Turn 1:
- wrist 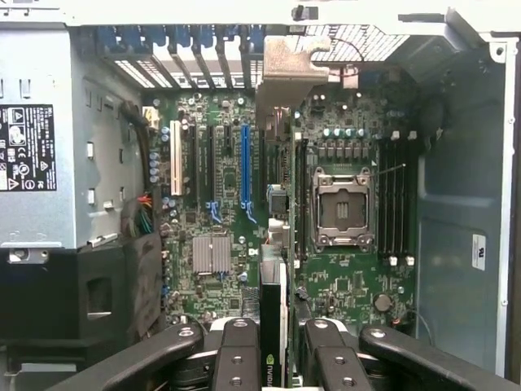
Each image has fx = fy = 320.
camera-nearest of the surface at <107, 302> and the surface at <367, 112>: the surface at <107, 302>
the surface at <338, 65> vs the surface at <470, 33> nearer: the surface at <470, 33>
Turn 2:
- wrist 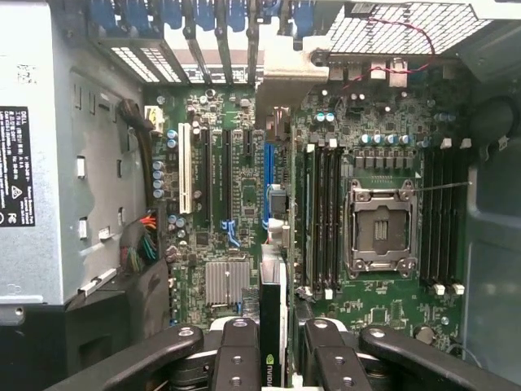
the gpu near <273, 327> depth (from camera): 12.1 cm
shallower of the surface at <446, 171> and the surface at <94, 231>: the surface at <94, 231>
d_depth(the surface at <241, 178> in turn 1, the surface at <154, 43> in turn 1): 11.3 cm
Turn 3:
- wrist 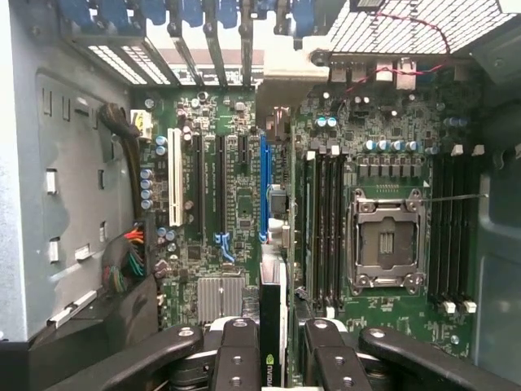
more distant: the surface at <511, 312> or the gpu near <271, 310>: the surface at <511, 312>
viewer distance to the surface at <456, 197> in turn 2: 32.9 cm
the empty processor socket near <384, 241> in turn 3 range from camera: 30.5 cm
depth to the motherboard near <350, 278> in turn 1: 39.1 cm
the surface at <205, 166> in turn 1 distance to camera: 38.3 cm
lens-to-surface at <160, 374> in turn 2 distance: 8.9 cm
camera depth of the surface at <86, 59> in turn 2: 20.4 cm
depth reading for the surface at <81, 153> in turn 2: 19.8 cm
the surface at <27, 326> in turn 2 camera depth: 17.5 cm
